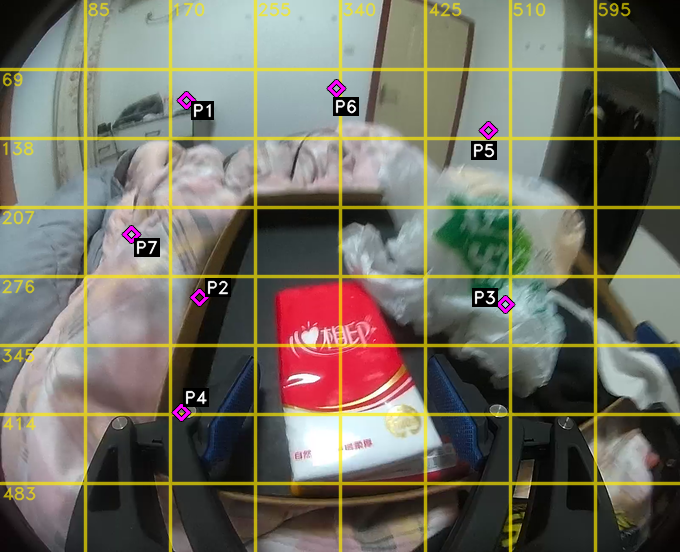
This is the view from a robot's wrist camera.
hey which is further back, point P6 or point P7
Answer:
Point P6, it's more distant.
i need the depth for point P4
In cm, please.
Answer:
7 cm, roughly.
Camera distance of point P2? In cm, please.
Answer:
It's 13 cm away.
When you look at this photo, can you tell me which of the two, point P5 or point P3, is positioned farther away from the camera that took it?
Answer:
Probably point P5.
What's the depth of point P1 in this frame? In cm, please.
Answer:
I'd estimate 134 cm.
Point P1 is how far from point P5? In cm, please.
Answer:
roughly 246 cm
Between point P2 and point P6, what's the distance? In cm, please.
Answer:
The distance is about 217 cm.
